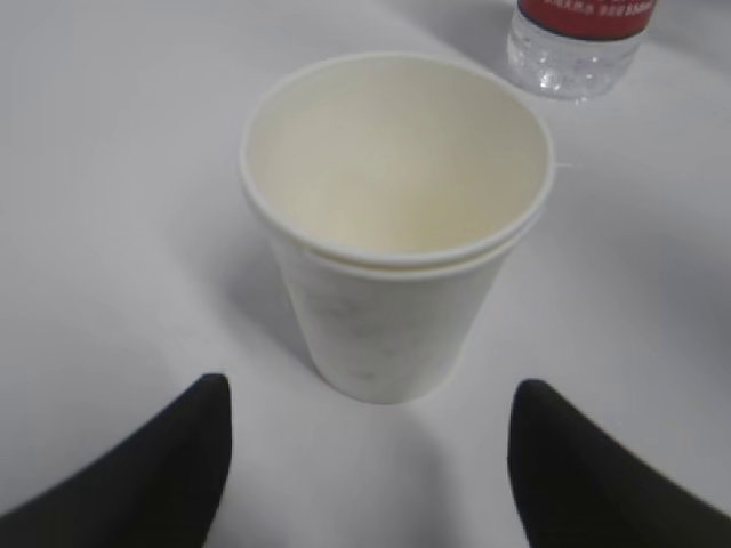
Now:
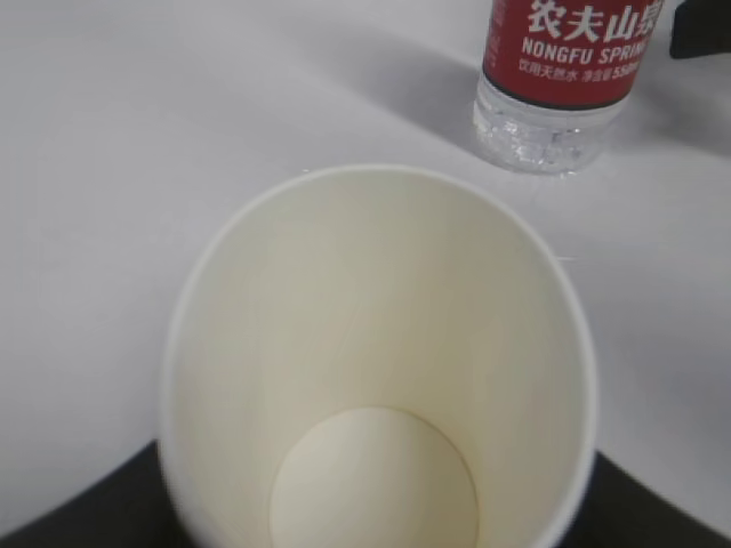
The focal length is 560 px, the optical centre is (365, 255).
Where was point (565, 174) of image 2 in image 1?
[581, 100]
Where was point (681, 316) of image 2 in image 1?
[654, 216]
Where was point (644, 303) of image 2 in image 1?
[625, 204]
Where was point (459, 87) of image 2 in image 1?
[501, 22]
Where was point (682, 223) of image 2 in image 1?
[676, 147]
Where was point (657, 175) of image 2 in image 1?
[664, 107]
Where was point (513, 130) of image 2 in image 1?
[537, 58]
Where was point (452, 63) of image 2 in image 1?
[499, 1]
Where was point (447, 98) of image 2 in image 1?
[488, 30]
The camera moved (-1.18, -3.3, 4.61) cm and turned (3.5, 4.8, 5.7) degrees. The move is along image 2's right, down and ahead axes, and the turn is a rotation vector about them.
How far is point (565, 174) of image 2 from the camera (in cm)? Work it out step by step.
Match in image 1: (581, 100)
Lens distortion: small
Without the rotation = (581, 100) rotated by (-3.5, -4.8, -5.7) degrees = (512, 122)
Parallax in x = 512 - 565 = -53 px
Pixels from centre = 512 - 365 = 147 px
Depth = (focal length * move right - pixels from centre * move ahead) / parallax = (560 * (-1.18) - 147 * 4.61) / (-53) = (-660.8 - 677.67) / (-53) = -1338.47 / (-53) = 25.3 cm
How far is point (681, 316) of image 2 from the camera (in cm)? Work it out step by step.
Match in image 1: (654, 216)
Lens distortion: small
Without the rotation = (654, 216) rotated by (-3.5, -4.8, -5.7) degrees = (593, 226)
Parallax in y = 226 - 316 = -90 px
Pixels from centre = 226 - 255 = -29 px
Depth = (focal length * move down - pixels from centre * move ahead) / parallax = (560 * (-3.3) - (-29) * 4.61) / (-90) = (-1848 - (-133.69)) / (-90) = -1714.31 / (-90) = 19.0 cm
